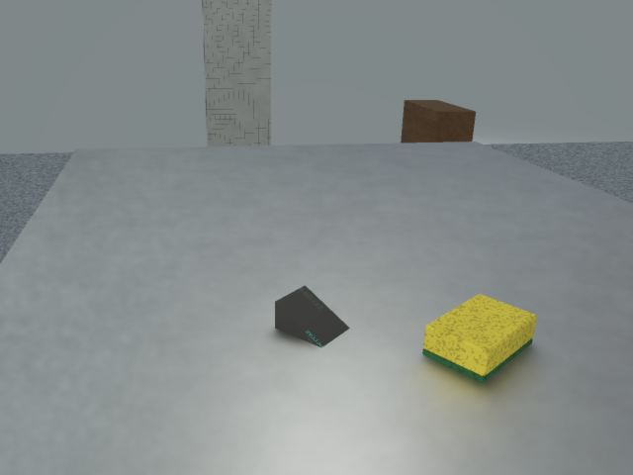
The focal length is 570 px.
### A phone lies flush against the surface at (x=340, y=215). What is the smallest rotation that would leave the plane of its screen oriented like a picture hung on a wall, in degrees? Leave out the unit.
90

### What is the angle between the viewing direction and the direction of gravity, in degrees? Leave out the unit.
69

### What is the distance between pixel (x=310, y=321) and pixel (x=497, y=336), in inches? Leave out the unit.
7.3

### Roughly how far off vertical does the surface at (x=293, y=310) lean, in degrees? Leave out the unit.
63

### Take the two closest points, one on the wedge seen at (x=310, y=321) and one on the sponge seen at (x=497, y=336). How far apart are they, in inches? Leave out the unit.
3.3

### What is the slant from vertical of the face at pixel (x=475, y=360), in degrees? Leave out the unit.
0

